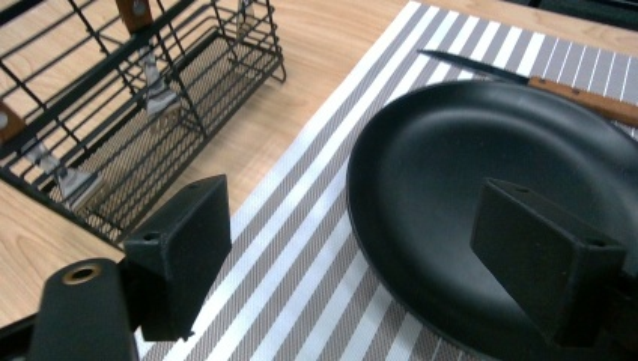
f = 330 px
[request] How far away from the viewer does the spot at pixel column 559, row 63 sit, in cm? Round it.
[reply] 31 cm.
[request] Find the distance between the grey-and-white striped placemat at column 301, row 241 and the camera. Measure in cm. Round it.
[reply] 23 cm.
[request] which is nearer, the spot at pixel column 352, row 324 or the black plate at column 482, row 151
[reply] The spot at pixel column 352, row 324.
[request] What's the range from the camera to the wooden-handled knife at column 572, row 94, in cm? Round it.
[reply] 28 cm.
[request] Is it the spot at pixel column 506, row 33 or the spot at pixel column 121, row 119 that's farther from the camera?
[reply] The spot at pixel column 506, row 33.
